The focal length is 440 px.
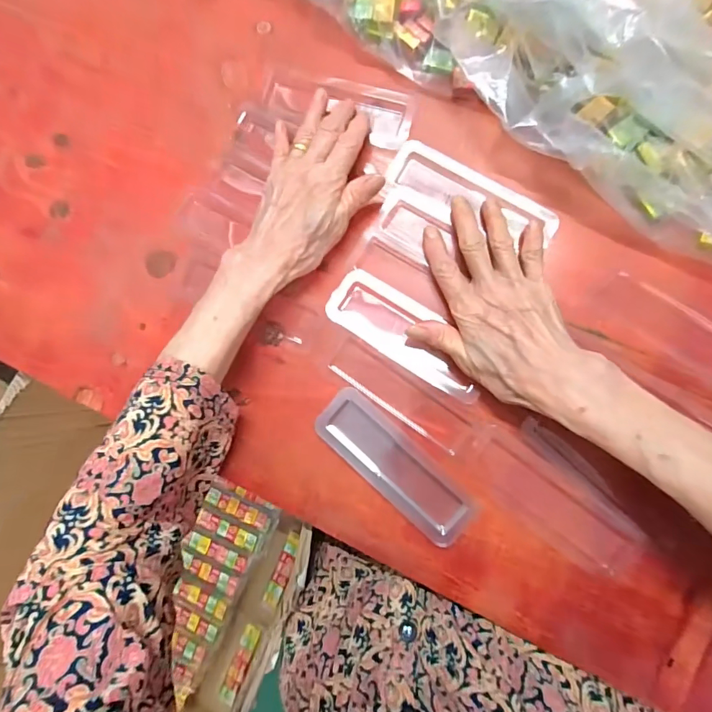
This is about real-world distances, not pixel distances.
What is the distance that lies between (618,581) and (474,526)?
10.7 cm

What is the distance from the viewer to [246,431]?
1.199 feet

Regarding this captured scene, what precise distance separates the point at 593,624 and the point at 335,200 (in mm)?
370

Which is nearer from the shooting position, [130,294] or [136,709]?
[136,709]

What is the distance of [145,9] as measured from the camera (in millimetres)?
419

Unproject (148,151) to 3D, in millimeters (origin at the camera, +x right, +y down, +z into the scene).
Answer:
(-191, -188, 402)

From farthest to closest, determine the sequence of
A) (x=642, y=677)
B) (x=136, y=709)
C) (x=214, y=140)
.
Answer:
(x=214, y=140), (x=642, y=677), (x=136, y=709)

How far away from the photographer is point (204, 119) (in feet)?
1.31

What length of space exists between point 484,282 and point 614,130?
151mm

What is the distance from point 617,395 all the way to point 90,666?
322 mm

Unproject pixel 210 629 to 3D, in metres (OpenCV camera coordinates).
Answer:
(-0.230, 0.432, 0.687)

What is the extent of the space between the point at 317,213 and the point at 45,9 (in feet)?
1.22

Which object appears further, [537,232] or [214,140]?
[214,140]

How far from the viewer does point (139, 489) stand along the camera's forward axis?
27.3 centimetres

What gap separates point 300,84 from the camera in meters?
0.39

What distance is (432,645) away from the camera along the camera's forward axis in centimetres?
33.5

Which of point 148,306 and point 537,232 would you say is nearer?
point 537,232

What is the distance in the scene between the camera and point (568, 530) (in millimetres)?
326

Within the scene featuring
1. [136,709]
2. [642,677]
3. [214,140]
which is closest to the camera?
[136,709]

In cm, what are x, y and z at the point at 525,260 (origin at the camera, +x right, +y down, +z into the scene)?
(12.6, -7.1, 32.3)

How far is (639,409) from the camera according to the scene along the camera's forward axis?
0.862ft

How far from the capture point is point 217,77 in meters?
0.40

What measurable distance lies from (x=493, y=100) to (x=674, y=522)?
332 millimetres
